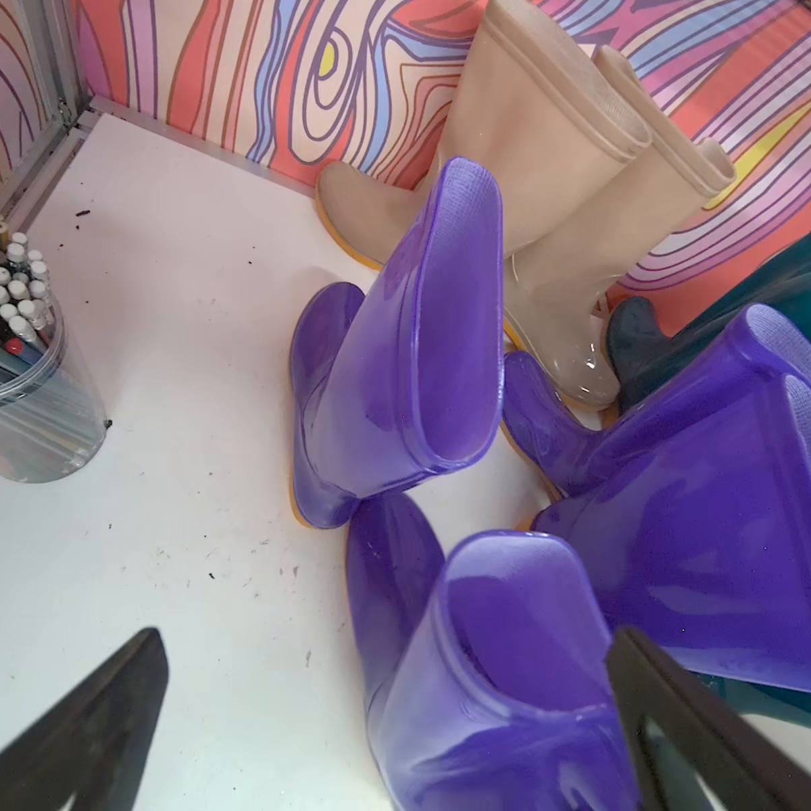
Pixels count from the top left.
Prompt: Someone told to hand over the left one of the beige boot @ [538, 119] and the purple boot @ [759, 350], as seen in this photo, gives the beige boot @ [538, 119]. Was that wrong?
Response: no

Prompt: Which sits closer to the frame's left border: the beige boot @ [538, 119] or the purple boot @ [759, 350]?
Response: the beige boot

